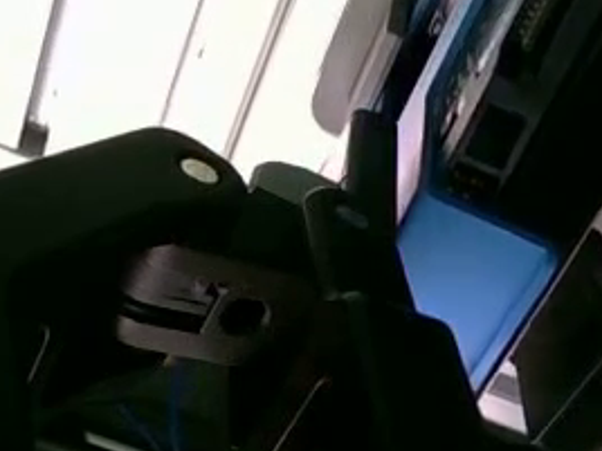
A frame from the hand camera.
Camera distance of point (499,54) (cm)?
Estimated at 11.1 cm.
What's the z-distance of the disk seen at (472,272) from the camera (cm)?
About 12.1 cm from the camera.
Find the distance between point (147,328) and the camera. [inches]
Close to 4.1 in.
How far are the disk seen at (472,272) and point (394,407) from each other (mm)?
approx 45 mm
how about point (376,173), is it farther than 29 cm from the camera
No.
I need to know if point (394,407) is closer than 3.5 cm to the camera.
No.
